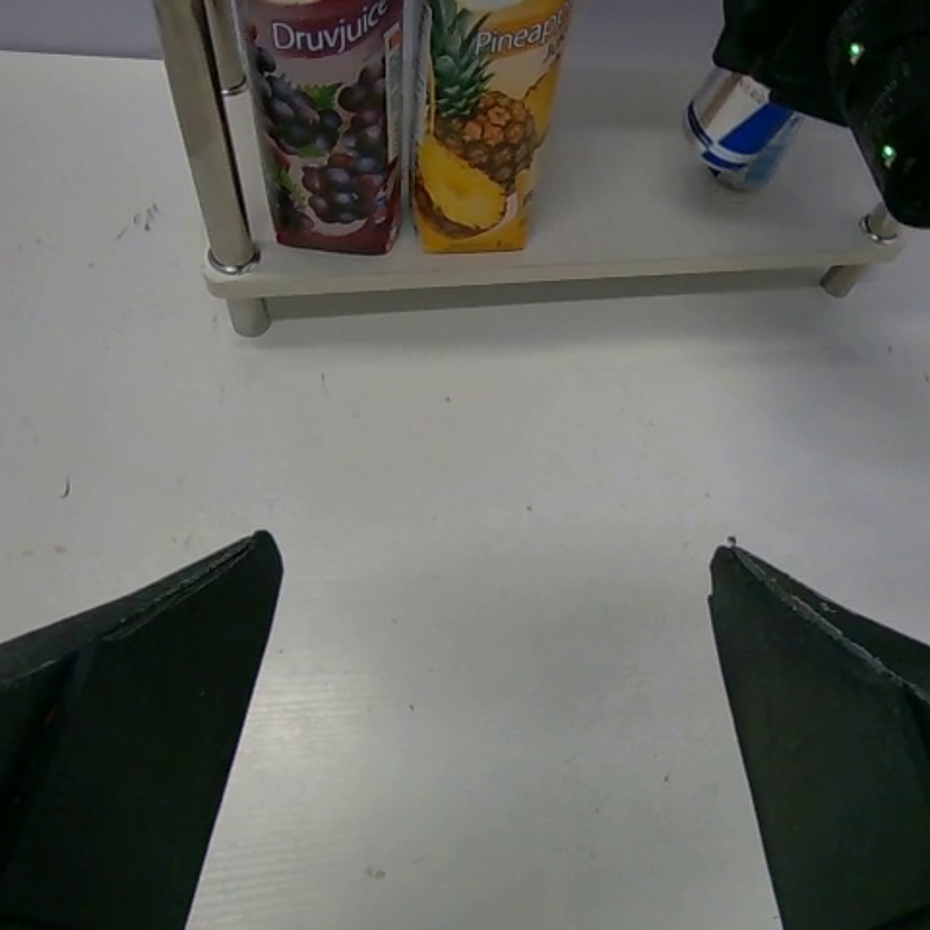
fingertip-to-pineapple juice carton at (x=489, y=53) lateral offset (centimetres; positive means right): -1.4
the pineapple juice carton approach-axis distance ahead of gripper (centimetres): 29.6
